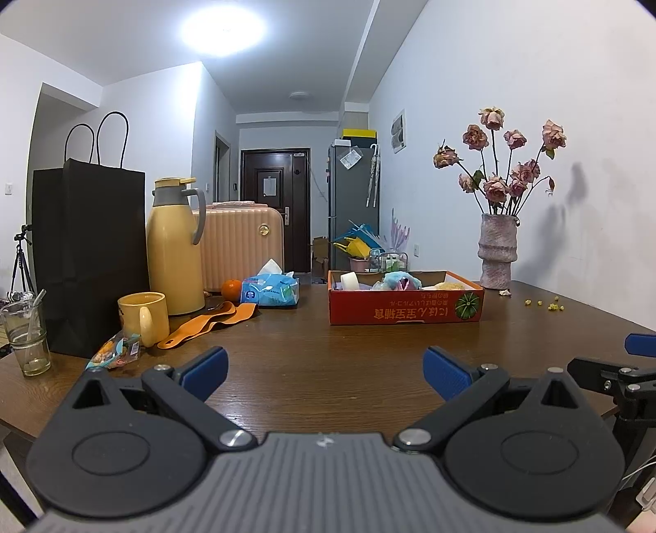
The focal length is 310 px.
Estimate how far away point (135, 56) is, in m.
2.032
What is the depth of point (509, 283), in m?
0.871
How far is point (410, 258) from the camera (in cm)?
237.8
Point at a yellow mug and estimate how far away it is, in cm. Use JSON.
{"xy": [144, 318], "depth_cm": 41.9}
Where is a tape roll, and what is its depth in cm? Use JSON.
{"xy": [349, 282], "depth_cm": 65.8}
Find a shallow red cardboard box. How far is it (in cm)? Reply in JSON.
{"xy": [406, 314], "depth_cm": 58.5}
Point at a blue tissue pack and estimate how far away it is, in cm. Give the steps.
Pixel: (271, 290)
Edge pixels: (241, 290), (298, 290)
Span in the image = 298 - 241 = 57 px
Actual span ≈ 13.3 cm
Distance = focal length × actual span / span in the image = 310 × 13.3 / 57 = 72.3 cm
